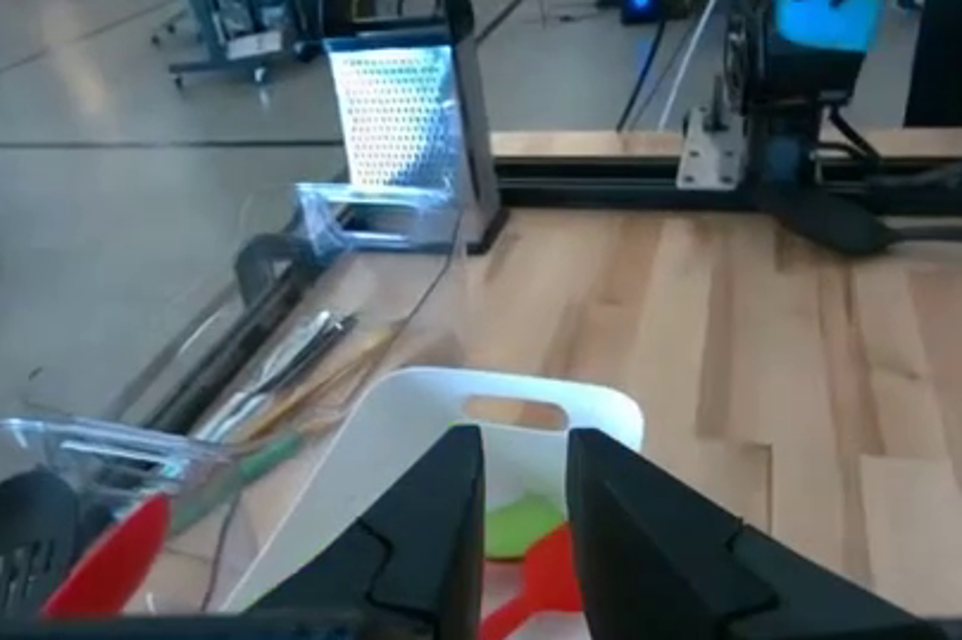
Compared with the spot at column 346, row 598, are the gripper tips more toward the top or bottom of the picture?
top
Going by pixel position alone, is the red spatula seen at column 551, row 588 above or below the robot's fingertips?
below
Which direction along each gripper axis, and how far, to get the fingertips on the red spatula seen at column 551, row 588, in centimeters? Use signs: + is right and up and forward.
(+3.1, -16.8, +18.0)
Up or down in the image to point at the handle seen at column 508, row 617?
down
